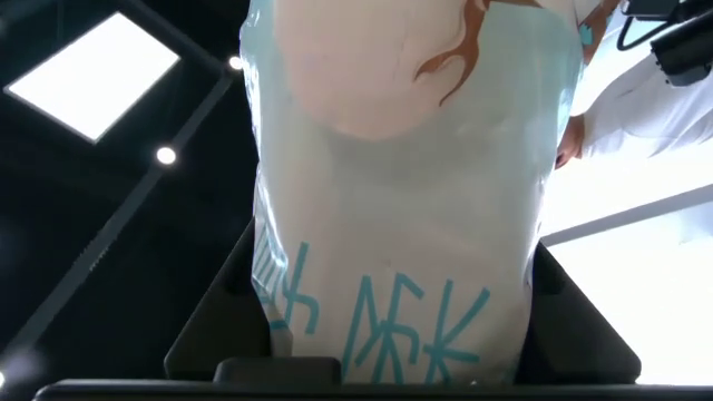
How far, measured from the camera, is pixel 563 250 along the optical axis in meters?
1.66

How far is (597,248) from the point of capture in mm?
1562
